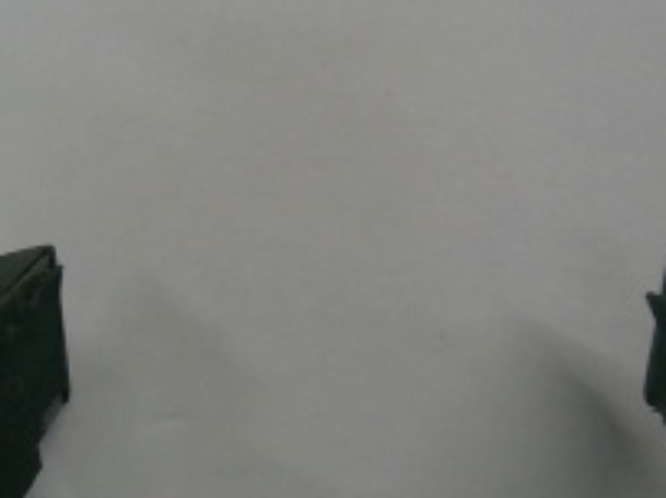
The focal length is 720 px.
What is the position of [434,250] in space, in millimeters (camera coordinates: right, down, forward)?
(17, 0, 122)

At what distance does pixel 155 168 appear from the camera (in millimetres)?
122

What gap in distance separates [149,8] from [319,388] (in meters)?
0.082

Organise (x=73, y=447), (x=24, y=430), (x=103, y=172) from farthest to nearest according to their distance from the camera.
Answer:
(x=103, y=172) > (x=73, y=447) > (x=24, y=430)

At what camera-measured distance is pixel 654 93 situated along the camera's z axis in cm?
14.5

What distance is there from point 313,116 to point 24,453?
0.259ft

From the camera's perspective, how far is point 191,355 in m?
0.109

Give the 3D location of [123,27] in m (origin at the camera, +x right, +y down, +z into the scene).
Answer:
(-0.041, -0.043, 0.135)

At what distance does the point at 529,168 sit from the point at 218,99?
59 mm

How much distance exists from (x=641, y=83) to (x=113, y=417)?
11.8cm

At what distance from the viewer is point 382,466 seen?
4.13 inches

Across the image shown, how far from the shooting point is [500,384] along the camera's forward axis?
113mm

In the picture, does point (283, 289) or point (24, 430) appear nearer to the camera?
point (24, 430)

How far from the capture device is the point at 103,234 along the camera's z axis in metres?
0.115

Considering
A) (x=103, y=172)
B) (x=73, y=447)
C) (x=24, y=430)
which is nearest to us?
(x=24, y=430)

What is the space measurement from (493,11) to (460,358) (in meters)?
0.077

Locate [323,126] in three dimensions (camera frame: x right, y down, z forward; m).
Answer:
(-0.002, -0.023, 0.131)

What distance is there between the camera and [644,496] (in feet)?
0.356

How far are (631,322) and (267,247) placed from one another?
62mm

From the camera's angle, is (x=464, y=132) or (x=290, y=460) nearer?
(x=290, y=460)

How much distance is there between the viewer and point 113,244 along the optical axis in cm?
11.5

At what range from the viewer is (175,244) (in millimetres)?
116
